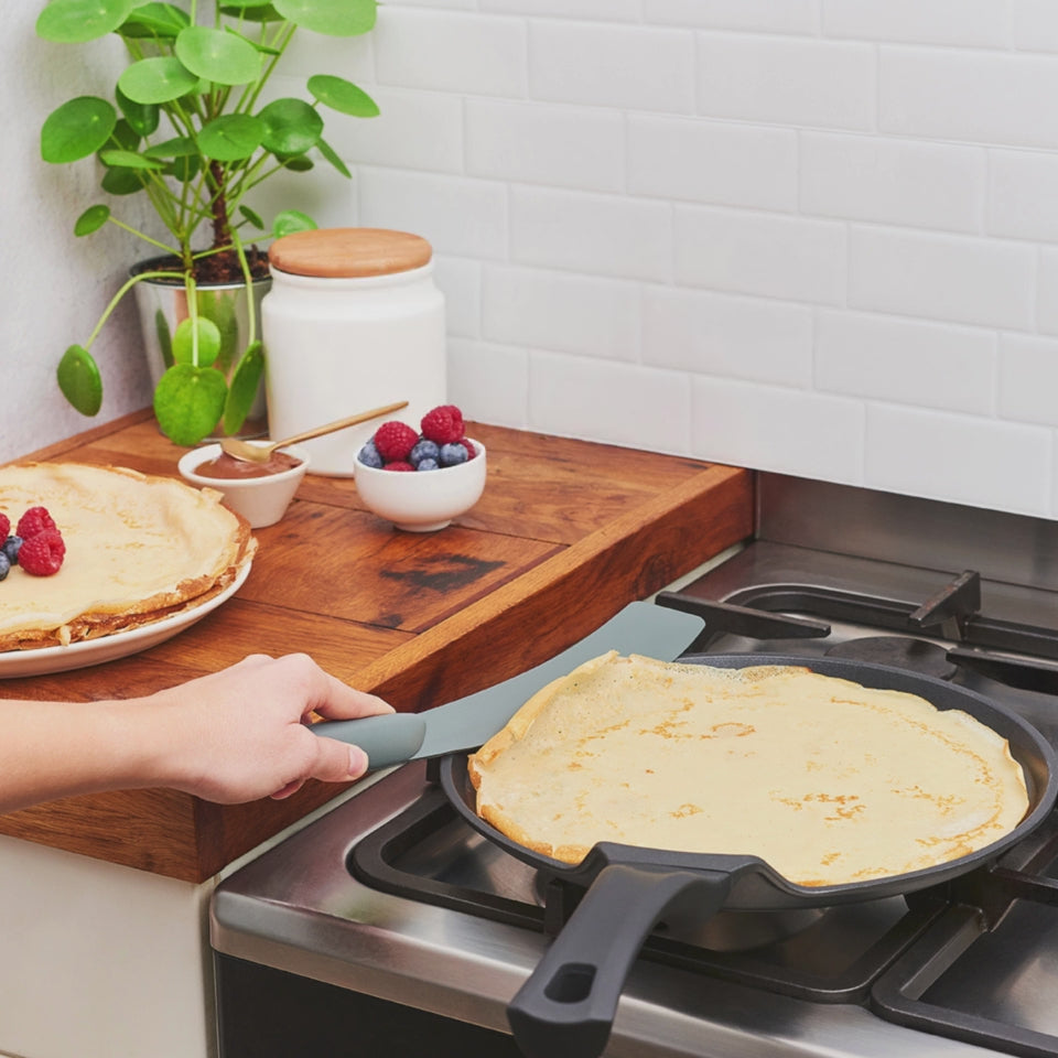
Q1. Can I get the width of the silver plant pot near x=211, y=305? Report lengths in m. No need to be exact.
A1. I'd put it at 0.12 m.

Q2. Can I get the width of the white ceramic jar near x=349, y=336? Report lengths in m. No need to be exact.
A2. I'd put it at 0.12 m.

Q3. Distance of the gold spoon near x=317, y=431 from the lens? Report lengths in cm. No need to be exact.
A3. Close to 158 cm.

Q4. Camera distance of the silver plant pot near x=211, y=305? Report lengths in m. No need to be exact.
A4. Its depth is about 1.68 m.

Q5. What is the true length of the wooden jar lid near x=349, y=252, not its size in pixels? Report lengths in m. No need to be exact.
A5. I'd say 0.10 m.

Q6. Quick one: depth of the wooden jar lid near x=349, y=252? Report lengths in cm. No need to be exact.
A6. It's roughly 162 cm from the lens.

